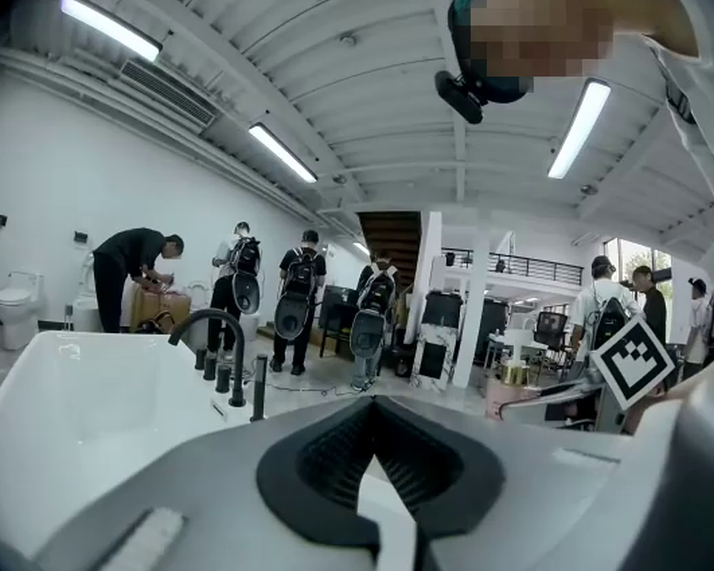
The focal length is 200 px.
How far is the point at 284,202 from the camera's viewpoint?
366.6cm

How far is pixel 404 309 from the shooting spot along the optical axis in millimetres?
3418

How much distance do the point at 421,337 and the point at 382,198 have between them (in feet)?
8.353

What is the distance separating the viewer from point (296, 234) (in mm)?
4517

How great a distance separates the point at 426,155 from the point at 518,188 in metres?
1.494

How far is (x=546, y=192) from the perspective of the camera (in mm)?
2163

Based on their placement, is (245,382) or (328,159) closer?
(245,382)

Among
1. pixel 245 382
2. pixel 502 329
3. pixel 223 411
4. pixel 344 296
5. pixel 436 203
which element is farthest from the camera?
pixel 344 296

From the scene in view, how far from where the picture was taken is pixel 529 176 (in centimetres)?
204.3

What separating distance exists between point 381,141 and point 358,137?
295 mm

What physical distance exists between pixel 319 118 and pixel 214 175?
1918 millimetres

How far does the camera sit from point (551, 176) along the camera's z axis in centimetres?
149.9

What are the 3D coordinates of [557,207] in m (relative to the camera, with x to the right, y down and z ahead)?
(3.144, -1.334, 2.278)

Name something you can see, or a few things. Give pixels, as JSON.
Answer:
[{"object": "tub", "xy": [70, 401]}]

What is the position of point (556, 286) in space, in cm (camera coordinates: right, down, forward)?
(802.2, -9.3, 605.7)

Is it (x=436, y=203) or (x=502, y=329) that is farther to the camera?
(x=436, y=203)

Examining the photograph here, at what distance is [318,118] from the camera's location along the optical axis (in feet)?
6.883

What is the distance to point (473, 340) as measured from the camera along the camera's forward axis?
254.6 cm
